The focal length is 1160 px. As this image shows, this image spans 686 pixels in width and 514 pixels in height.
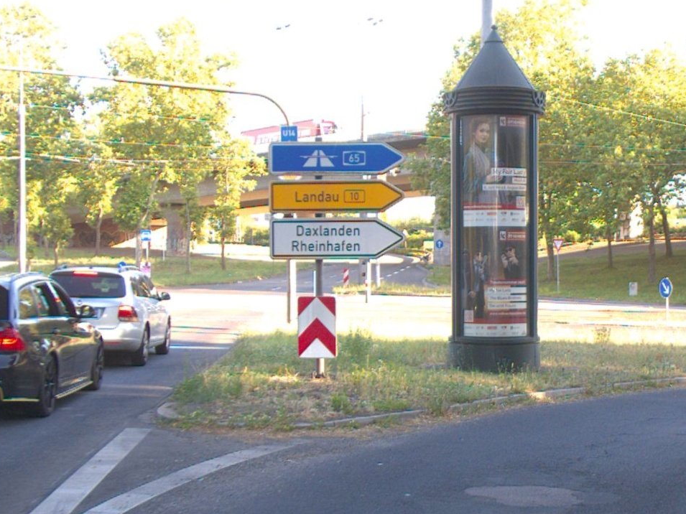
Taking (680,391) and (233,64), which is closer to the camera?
(680,391)

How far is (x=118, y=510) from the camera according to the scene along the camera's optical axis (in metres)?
7.91

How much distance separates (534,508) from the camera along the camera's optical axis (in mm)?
8173

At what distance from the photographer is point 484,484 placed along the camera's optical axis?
9210 mm

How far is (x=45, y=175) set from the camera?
80.9m

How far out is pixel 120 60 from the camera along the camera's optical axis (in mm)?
74786

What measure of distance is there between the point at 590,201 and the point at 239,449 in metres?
54.1

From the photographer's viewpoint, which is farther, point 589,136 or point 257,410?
point 589,136

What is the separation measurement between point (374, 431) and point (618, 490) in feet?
11.7

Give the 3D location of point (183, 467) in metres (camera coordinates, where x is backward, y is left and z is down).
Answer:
(-9.57, 1.30, 1.64)

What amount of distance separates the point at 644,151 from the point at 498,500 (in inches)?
2128

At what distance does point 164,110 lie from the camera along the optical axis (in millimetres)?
77390

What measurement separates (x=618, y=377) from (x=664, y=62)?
50.2 meters

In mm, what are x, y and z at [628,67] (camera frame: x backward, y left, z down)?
(-65615, -16355, -10334)

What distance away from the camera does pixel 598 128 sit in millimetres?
64132

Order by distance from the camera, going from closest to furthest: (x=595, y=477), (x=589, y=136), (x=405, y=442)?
(x=595, y=477)
(x=405, y=442)
(x=589, y=136)

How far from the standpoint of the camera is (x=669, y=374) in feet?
62.2

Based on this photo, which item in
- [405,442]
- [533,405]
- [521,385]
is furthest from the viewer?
[521,385]

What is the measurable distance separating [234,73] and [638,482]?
73.0m

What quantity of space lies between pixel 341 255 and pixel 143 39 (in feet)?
227

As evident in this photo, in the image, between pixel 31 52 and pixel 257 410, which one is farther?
pixel 31 52

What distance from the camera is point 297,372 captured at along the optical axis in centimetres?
1520

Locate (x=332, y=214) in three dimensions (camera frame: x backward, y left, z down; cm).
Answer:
(-1491, 13, -52)
